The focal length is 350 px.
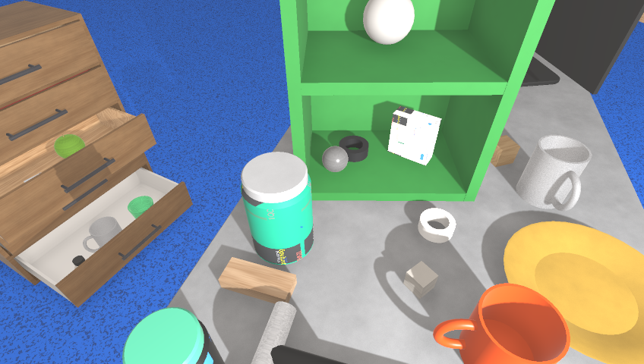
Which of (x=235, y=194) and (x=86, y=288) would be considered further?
(x=235, y=194)

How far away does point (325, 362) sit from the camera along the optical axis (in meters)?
0.36

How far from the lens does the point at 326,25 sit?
21.41 inches

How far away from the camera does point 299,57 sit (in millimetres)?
407

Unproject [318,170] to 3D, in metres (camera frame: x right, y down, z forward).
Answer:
(-0.006, -0.020, 0.593)

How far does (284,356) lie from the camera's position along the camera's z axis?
36.6 centimetres

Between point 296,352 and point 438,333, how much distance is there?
147 mm

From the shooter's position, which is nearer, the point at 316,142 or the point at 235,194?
the point at 316,142

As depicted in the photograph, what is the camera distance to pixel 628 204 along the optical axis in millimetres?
548

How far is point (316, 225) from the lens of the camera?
0.53m

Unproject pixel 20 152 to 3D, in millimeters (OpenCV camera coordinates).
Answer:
(-834, -83, 978)

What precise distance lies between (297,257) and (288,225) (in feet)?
0.23

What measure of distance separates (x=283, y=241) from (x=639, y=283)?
444 millimetres

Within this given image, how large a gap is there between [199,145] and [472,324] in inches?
61.28

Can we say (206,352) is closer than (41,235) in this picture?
Yes

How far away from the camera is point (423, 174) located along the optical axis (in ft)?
1.91

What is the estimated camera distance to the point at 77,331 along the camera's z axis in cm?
103.2
